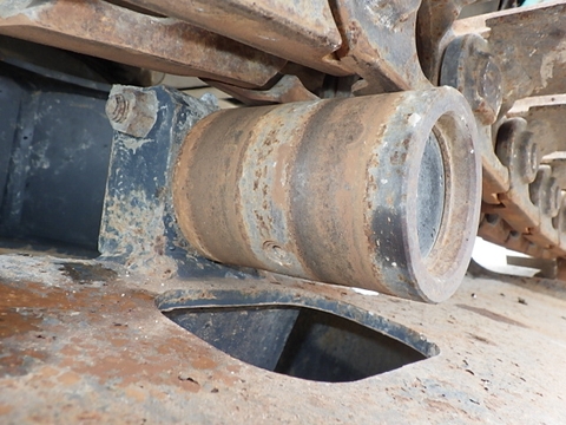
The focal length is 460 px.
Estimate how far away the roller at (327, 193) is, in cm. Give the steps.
Opposite edges: (172, 193), (480, 193)
Real span ~ 20.3 cm
Span in the image = 480 - 172 = 308 px
Distance = focal length * real span / span in the image = 460 * 20.3 / 308 = 30.3 cm
